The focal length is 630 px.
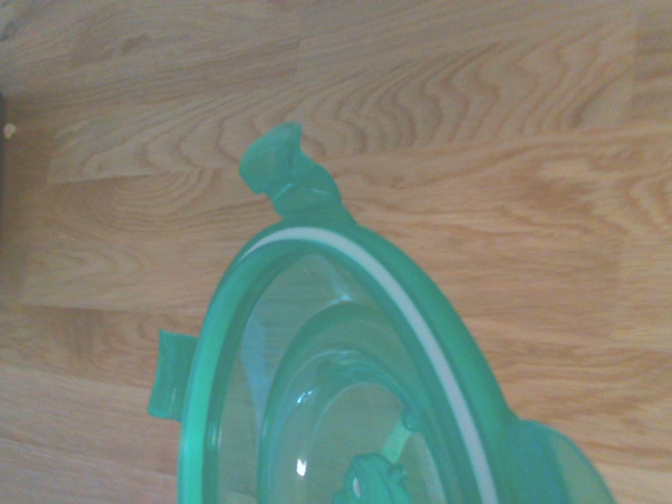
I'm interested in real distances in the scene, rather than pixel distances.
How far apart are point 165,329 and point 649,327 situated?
0.885ft

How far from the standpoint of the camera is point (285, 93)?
35.9 cm

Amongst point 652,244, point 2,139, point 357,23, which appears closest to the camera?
point 652,244

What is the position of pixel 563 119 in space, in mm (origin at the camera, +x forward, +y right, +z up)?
(262, 92, 52)

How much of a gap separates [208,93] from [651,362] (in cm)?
29.0

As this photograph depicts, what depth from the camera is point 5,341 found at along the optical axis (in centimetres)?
49.1

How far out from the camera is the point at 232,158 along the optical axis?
0.38 metres

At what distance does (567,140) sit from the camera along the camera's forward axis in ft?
0.85

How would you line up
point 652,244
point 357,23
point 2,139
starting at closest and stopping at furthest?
point 652,244 → point 357,23 → point 2,139

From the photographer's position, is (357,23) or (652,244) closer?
(652,244)

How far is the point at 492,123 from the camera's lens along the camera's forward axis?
0.920 feet

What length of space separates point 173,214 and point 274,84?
0.10 m

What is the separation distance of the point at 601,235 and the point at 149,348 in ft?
0.89

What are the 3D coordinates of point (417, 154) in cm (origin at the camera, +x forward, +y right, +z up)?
(30.2, 3.8, 4.3)

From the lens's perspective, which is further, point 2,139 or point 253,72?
point 2,139

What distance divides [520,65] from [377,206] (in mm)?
90

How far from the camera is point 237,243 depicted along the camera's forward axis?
364mm

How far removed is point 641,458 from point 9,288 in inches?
17.91

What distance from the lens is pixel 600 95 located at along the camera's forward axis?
0.832 feet

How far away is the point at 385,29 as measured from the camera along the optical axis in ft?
1.05

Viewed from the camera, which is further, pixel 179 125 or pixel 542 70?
pixel 179 125

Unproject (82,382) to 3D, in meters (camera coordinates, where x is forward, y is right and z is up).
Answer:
(0.429, -0.170, -0.091)

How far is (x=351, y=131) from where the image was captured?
327 millimetres
